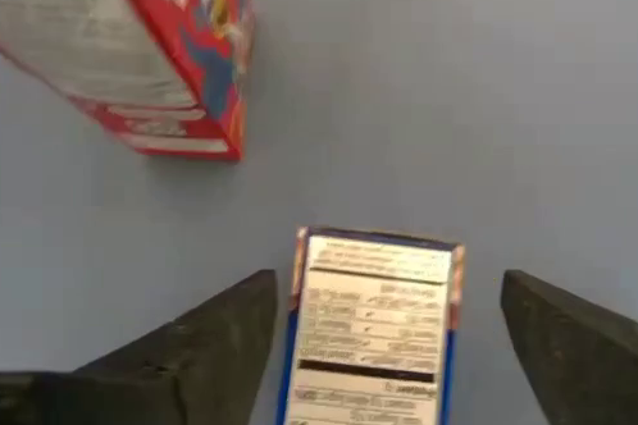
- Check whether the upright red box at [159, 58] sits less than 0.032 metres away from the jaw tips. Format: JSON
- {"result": false}
